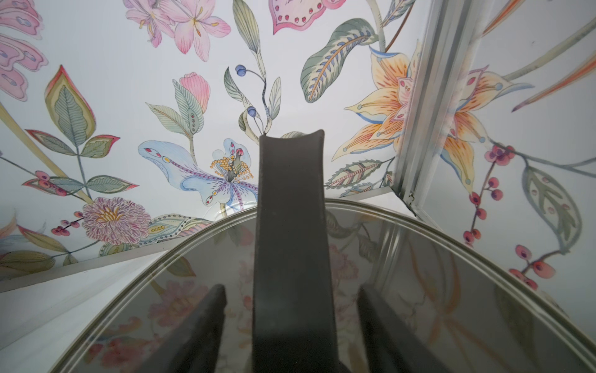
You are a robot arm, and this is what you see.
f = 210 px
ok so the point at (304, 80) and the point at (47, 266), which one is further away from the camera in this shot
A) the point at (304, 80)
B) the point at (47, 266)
B
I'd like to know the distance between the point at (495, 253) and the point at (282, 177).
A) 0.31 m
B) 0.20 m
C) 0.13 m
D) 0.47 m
A
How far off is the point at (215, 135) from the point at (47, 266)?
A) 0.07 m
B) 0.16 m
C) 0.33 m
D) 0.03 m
C
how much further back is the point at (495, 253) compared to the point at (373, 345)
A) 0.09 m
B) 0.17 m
B
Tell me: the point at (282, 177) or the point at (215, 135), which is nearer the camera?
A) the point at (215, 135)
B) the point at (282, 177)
B
